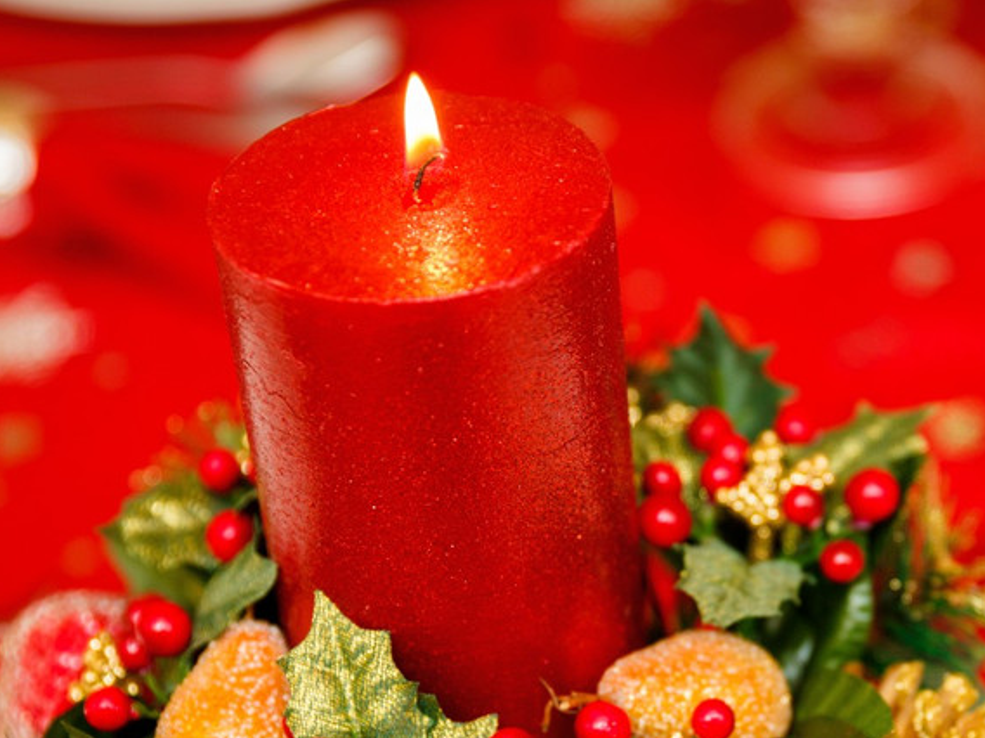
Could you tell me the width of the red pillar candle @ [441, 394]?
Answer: 63 mm
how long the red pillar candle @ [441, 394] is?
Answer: 109 mm
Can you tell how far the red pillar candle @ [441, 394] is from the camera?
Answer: 422 mm
